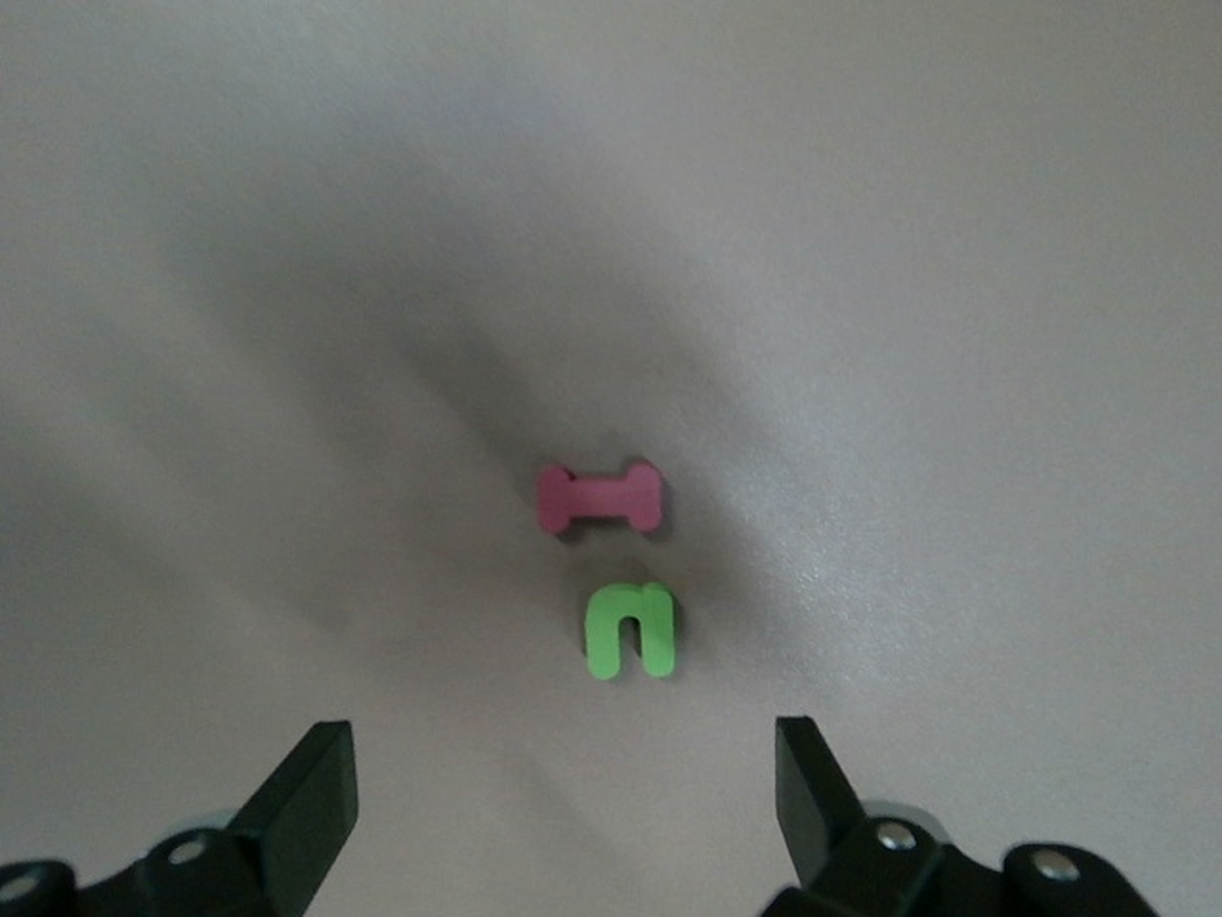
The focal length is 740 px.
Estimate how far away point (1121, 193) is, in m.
0.189
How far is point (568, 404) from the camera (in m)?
0.195
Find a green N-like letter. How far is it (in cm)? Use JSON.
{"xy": [646, 602], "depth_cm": 19.3}
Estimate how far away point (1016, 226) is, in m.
0.190
